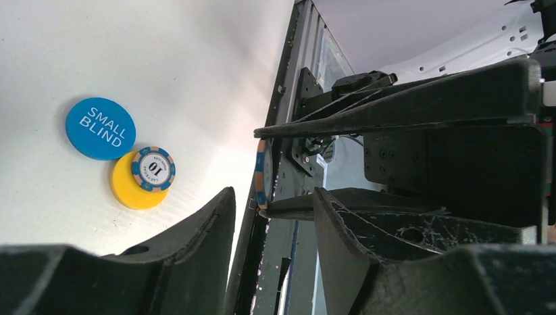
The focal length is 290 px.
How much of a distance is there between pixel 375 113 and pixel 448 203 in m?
0.060

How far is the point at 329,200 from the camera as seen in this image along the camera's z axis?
118mm

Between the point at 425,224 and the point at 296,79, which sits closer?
the point at 425,224

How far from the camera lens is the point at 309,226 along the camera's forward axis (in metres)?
0.431

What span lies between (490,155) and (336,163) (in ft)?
1.426

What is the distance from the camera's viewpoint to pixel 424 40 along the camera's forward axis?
2.244 ft

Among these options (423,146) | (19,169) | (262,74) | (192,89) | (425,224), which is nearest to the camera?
(425,224)

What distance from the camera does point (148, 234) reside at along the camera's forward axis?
0.241 metres

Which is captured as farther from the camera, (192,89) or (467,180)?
(192,89)

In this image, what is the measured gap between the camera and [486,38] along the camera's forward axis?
14.92 inches

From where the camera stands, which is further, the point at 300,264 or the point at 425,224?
the point at 300,264

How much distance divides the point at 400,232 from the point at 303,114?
34.9cm

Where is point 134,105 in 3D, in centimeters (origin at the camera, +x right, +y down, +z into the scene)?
(-12.6, -4.6, 25.4)

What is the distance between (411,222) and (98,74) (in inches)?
9.87

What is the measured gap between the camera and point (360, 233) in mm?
85

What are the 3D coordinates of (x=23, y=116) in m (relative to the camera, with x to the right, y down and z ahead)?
(-0.167, -0.027, 0.188)

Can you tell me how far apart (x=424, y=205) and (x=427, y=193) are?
0.71 inches

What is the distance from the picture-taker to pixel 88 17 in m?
0.236

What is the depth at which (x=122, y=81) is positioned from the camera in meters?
0.249

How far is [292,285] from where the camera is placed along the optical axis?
375 millimetres

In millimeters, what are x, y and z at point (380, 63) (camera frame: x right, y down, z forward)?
(267, -244, 757)

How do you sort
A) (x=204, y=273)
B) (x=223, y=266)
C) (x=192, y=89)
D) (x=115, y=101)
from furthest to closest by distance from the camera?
1. (x=192, y=89)
2. (x=115, y=101)
3. (x=223, y=266)
4. (x=204, y=273)

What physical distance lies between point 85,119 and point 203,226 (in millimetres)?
178
